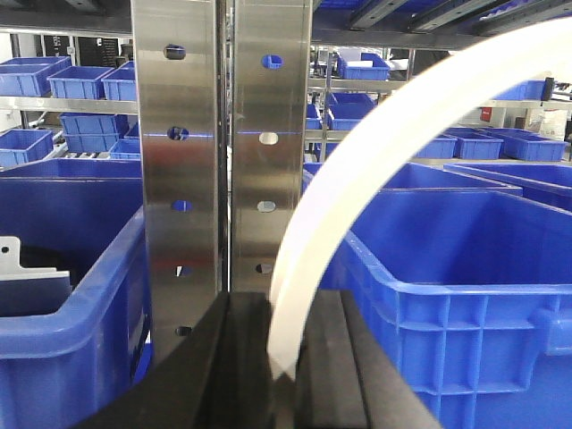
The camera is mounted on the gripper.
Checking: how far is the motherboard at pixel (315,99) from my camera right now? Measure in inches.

This photo doesn't show any motherboard.

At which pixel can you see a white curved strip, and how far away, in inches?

(357,170), 3.4 inches

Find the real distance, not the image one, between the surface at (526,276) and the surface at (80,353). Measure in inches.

Close to 23.1 inches.

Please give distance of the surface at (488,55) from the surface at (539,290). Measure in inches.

It's about 10.5 inches.

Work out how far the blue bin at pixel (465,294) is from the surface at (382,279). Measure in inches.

Roughly 2.2 inches in a straight line.

